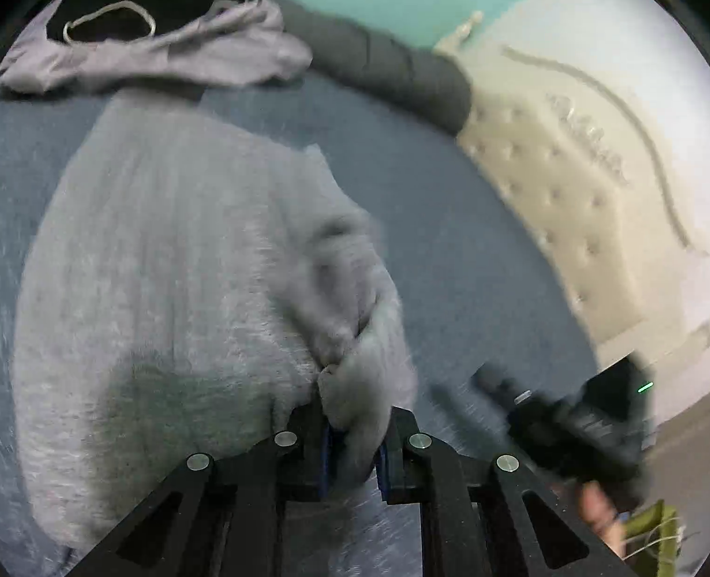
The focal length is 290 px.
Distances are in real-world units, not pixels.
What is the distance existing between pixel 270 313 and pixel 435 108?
85.5cm

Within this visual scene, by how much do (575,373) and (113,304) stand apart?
0.685m

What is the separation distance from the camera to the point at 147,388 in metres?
0.104

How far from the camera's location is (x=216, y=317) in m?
0.142

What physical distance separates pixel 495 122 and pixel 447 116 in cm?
16.1

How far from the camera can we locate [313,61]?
0.531 metres

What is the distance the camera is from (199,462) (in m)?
0.062

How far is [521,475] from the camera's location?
0.056 metres

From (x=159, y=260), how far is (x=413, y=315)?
0.210 metres

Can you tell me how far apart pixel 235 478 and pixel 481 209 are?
2.147 feet

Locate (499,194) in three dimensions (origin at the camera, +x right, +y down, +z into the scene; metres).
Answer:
(0.448, -0.296, 0.779)

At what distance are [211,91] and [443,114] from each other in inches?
27.80

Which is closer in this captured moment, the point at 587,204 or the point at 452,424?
the point at 452,424

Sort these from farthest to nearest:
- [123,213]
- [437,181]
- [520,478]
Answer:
[437,181]
[123,213]
[520,478]

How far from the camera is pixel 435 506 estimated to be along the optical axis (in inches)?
1.99

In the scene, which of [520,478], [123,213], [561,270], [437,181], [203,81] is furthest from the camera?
[561,270]

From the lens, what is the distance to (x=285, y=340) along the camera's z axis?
0.496ft

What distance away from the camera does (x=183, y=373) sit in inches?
4.66

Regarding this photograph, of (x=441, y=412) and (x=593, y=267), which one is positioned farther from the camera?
(x=593, y=267)

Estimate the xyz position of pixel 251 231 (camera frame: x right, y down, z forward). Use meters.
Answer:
(-0.069, -0.039, 0.183)

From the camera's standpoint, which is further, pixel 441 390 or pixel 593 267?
pixel 593 267

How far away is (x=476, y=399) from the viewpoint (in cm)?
24.9

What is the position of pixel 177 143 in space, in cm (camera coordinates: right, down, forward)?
(-15.2, -12.8, 19.0)
